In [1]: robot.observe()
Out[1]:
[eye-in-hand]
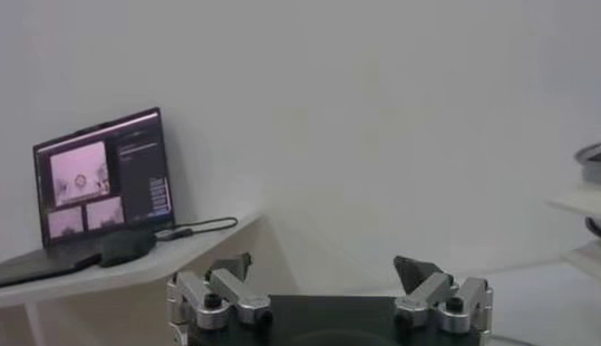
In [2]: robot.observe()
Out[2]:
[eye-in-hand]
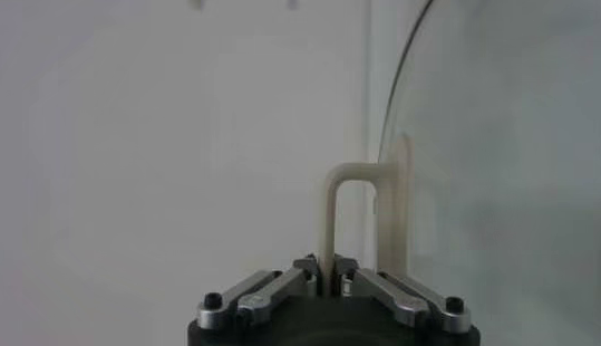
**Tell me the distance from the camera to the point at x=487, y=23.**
238 mm.

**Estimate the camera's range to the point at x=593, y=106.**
160 mm.

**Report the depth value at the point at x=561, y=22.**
178 mm.

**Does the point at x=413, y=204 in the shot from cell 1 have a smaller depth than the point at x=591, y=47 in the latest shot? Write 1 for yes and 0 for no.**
0

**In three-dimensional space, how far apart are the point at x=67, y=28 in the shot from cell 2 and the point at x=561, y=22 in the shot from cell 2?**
587 mm.

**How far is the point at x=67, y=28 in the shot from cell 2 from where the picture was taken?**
520 mm.

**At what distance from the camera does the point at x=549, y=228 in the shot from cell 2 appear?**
185 mm.

